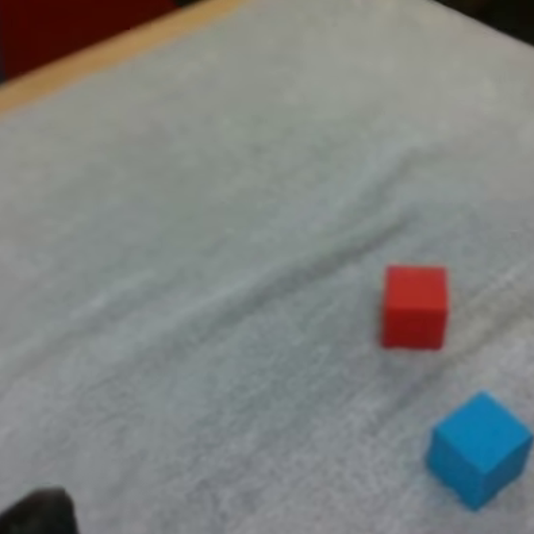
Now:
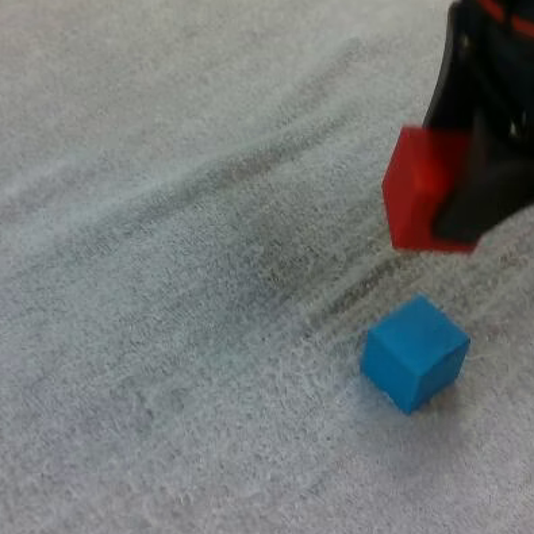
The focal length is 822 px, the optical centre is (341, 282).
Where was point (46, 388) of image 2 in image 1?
[127, 491]
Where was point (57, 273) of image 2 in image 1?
[137, 380]
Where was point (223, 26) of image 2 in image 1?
[288, 141]
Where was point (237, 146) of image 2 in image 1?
[302, 252]
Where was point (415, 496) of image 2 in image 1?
out of view
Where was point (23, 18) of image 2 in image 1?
[107, 144]
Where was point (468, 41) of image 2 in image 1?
moved
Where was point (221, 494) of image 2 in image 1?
out of view
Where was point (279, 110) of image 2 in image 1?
[341, 216]
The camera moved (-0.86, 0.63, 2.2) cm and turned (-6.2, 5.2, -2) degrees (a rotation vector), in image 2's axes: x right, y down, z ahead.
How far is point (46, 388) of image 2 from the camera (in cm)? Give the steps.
Match in image 1: (127, 491)
Lens distortion: small
Without the rotation = (127, 491) rotated by (6.2, -5.2, 2) degrees = (45, 394)
Parallax in y = 394 - 388 = 6 px, too small to triangulate
Depth ≈ 45.9 cm
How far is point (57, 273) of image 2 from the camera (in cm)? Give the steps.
Match in image 1: (137, 380)
Lens distortion: small
Without the rotation = (137, 380) rotated by (6.2, -5.2, 2) degrees = (56, 283)
Parallax in y = 283 - 273 = 10 px
Pixels from centre = 283 - 282 = 1 px
Depth = (focal length × move down - pixels from centre × move ahead) / parallax = (822 × 0.63 - 1 × 2.2) / 10 = (517.86 - 2.2) / 10 = 515.66 / 10 = 51.6 cm
